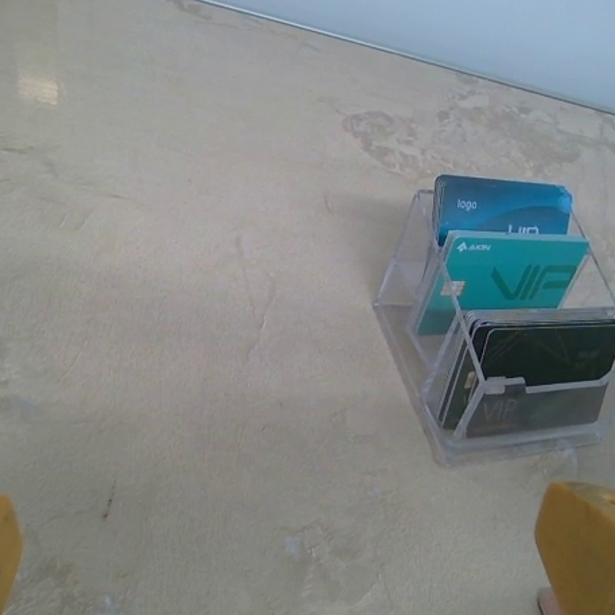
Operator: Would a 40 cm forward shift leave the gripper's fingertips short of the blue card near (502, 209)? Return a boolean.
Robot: False
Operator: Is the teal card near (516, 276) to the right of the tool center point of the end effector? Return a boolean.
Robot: True
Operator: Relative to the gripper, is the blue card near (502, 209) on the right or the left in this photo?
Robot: Right
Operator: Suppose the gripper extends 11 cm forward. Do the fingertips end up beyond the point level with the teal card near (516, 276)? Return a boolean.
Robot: False
